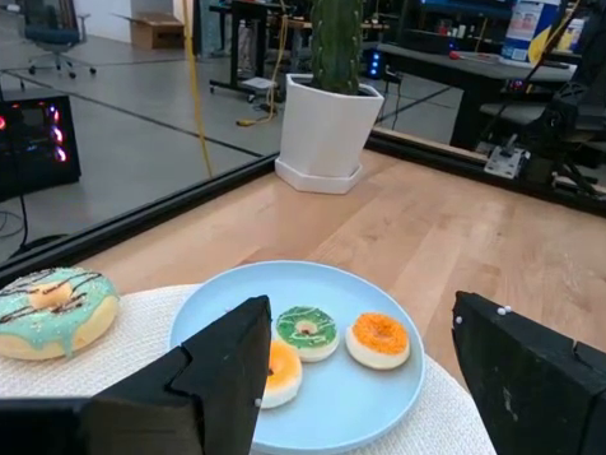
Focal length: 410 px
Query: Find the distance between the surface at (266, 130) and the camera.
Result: Approximately 355.7 cm
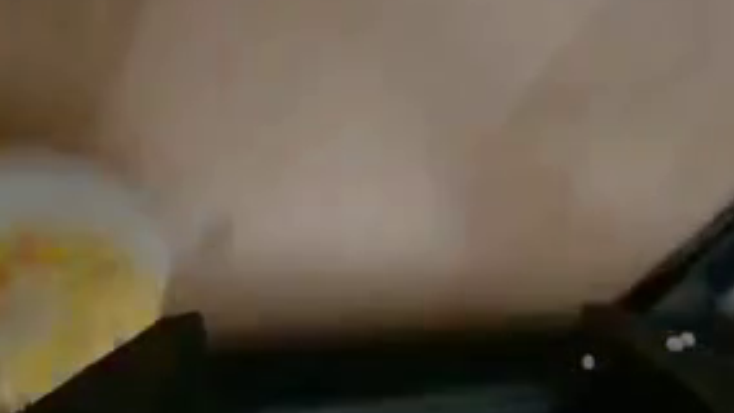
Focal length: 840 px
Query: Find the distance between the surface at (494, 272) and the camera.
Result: Approximately 21.5 cm
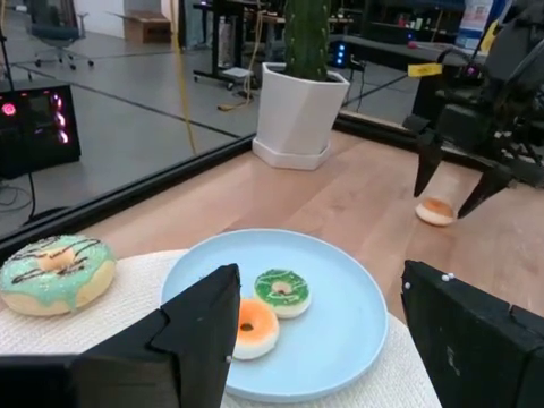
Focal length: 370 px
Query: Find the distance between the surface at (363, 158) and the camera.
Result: Approximately 65.9 cm
